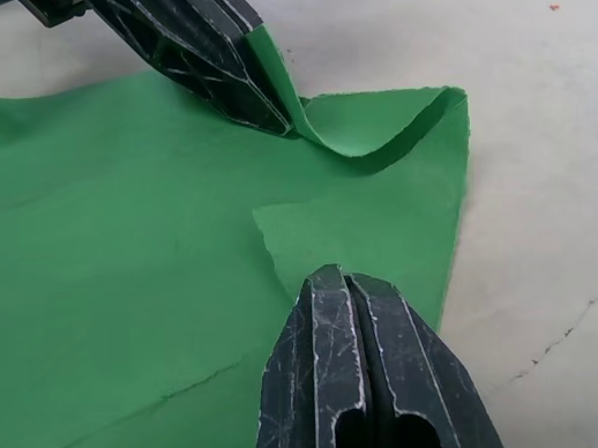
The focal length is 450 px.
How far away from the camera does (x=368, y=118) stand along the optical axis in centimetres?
13.5

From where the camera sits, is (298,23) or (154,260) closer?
(154,260)

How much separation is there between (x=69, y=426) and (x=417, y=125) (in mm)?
109

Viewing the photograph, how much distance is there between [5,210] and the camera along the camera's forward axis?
130 millimetres

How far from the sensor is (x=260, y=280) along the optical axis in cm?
11.0

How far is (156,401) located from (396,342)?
0.056m

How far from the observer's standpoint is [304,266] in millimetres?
109

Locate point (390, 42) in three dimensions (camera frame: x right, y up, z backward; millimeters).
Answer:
(35, 69, -171)

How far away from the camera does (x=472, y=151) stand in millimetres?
134

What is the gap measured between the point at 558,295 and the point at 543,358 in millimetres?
18

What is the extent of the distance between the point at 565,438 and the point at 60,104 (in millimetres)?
178

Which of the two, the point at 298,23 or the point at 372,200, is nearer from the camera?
the point at 372,200

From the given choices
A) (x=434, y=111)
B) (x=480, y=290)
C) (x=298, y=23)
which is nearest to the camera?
(x=480, y=290)

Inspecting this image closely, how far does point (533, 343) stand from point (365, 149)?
0.212 ft

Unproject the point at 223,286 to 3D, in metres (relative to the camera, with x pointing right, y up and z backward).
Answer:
(-0.018, -0.015, -0.111)

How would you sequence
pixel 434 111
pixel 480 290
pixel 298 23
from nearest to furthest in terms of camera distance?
pixel 480 290 → pixel 434 111 → pixel 298 23

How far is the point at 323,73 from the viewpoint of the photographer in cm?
15.9

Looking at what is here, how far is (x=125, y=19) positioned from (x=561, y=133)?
13.5 cm

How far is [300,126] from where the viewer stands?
0.437ft

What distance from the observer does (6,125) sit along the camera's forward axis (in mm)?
155

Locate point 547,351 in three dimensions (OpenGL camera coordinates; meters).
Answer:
(0.058, -0.030, -0.102)

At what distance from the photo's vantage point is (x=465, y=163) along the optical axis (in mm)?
130
